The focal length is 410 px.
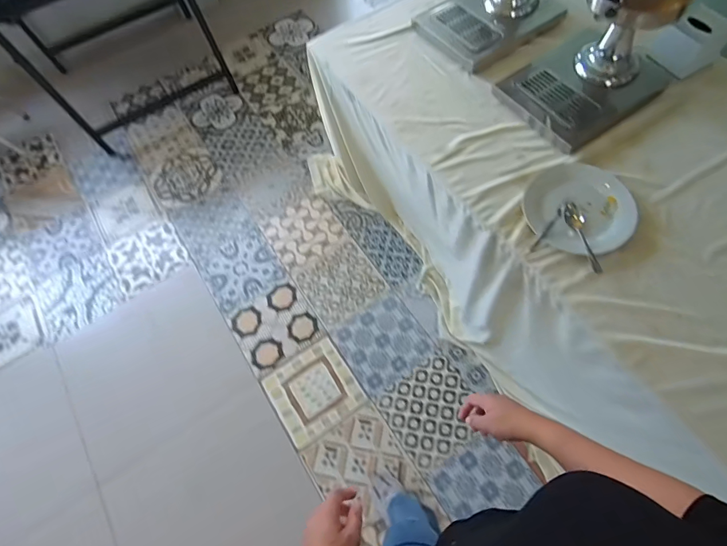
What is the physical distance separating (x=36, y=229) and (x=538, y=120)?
2.199 meters

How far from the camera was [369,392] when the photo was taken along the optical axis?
1.458 meters

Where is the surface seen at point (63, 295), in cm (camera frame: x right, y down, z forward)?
(-125.2, 9.5, 182.7)

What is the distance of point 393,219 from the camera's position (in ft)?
5.604

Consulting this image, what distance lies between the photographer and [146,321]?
5.609ft

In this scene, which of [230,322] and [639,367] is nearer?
[639,367]

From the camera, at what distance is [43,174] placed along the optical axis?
7.074ft

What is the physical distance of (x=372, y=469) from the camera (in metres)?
1.353

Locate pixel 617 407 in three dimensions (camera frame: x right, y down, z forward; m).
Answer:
(0.551, 0.291, 0.845)

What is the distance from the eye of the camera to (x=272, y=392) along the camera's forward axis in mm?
1506

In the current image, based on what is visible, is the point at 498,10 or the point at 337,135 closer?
the point at 498,10

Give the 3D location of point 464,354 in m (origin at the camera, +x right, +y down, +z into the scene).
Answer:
(0.368, 0.294, 1.458)

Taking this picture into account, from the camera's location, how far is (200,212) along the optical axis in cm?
191.8

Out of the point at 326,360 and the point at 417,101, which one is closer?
the point at 417,101

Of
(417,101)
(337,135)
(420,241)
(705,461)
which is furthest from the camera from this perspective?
(420,241)

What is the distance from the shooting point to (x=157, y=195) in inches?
79.17

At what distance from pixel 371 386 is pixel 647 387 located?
0.930 metres

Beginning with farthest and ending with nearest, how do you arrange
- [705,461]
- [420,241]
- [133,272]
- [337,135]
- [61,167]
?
[61,167]
[133,272]
[420,241]
[337,135]
[705,461]

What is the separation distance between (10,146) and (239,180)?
3.823 ft

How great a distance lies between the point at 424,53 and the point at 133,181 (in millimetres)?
1603

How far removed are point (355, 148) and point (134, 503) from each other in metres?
1.430

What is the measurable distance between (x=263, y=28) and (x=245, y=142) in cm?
90.2

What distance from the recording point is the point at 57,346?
1702mm
